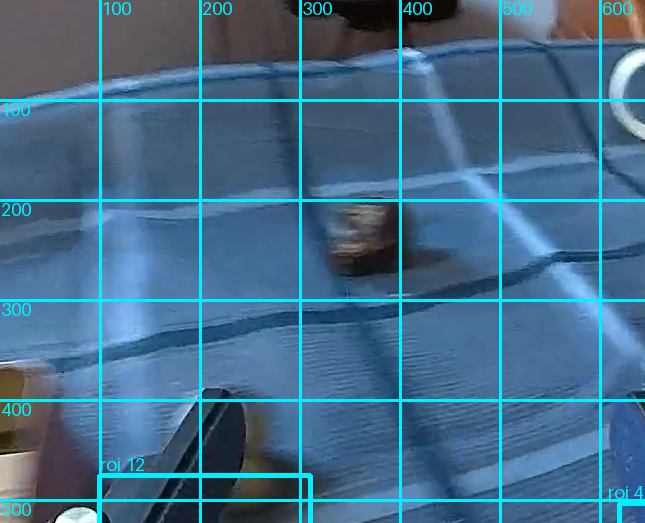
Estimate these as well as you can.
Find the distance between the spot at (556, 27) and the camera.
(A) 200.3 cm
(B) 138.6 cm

A

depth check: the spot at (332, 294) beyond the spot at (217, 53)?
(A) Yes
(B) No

B

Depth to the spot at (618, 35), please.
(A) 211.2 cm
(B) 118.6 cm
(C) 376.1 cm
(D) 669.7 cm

B

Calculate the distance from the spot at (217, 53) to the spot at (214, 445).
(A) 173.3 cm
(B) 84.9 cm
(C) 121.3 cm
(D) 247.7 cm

D

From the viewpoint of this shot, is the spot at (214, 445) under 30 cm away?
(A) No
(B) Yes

B

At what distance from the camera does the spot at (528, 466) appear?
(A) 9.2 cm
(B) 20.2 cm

B

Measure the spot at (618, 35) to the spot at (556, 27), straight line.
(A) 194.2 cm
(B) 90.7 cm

B

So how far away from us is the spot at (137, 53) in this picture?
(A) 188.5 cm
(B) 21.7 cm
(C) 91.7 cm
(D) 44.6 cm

A

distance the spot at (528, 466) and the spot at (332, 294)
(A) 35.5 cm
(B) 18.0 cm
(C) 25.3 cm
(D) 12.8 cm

D

